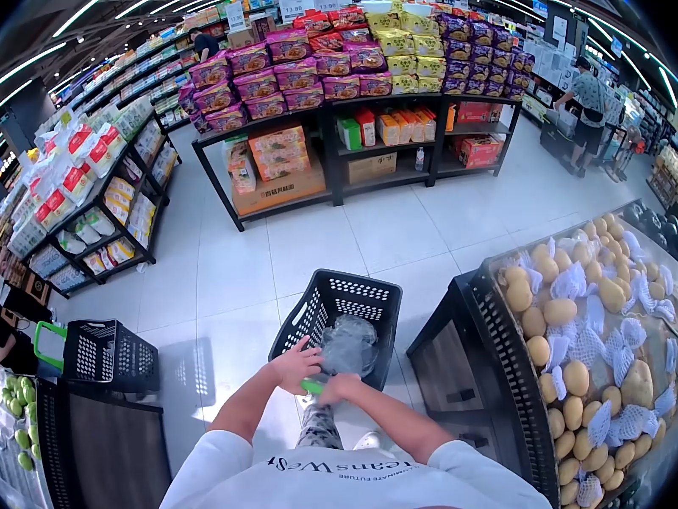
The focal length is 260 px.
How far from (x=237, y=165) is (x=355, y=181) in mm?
833

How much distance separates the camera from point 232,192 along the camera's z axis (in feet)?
5.574

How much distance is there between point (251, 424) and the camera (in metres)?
0.326

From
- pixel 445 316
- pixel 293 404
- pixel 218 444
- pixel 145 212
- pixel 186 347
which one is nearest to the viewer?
pixel 218 444

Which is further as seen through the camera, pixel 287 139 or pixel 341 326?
pixel 287 139

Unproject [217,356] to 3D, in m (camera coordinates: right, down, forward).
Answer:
(-0.747, 0.624, 1.390)

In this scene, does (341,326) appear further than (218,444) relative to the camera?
Yes

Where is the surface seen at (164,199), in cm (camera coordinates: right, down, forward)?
(-182.0, -60.3, 224.8)

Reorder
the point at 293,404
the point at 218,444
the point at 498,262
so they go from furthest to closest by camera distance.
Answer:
the point at 293,404 → the point at 498,262 → the point at 218,444

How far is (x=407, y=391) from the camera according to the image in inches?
48.87

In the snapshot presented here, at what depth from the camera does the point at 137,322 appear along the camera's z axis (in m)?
1.527

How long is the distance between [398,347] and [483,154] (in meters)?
1.668

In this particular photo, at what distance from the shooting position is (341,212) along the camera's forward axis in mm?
1954

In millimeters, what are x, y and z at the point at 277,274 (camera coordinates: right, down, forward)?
(-409, 130, 1698)

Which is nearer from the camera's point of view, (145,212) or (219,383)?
(219,383)

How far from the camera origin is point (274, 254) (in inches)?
70.38

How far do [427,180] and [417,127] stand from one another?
542 millimetres

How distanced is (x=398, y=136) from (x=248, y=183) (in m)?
1.040

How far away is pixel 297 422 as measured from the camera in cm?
112.5

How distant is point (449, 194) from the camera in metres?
1.928

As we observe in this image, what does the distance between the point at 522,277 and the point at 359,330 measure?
3.118 ft

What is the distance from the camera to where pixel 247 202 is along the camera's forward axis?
1726mm

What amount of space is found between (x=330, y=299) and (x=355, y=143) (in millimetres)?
987
